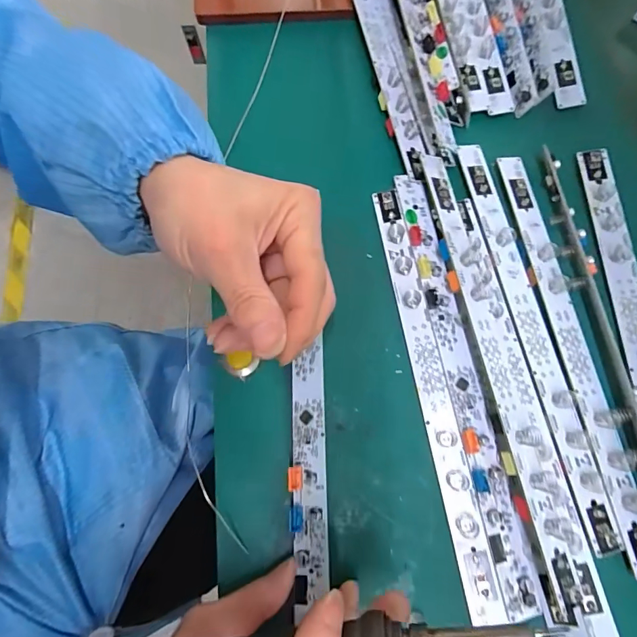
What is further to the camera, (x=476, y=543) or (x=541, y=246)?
(x=541, y=246)

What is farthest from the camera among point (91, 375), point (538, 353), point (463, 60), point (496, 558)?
point (91, 375)

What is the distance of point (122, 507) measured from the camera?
34.9 centimetres

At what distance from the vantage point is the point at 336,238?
0.31m

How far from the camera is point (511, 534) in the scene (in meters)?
0.23

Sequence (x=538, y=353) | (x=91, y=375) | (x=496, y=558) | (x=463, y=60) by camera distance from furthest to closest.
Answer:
(x=91, y=375)
(x=463, y=60)
(x=538, y=353)
(x=496, y=558)

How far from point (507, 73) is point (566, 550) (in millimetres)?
358

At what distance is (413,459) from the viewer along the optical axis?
255mm

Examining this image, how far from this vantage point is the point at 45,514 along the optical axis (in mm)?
337

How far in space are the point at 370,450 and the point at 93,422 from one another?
25.1cm

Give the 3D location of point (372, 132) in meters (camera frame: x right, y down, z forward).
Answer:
(0.045, -0.151, 0.328)

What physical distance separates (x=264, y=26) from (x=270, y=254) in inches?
10.26

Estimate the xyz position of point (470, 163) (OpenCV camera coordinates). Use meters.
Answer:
(0.119, -0.121, 0.310)

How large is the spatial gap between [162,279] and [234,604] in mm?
1082

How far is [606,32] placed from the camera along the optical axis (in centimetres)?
36.3

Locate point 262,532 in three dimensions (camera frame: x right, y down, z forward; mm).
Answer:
(-33, 129, 250)

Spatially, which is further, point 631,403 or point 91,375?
point 91,375

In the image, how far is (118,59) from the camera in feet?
0.74

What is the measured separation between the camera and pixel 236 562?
0.25 m

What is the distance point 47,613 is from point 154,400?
179 mm

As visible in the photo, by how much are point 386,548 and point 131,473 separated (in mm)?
220

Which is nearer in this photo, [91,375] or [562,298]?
[562,298]

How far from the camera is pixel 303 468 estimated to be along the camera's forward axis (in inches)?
9.88
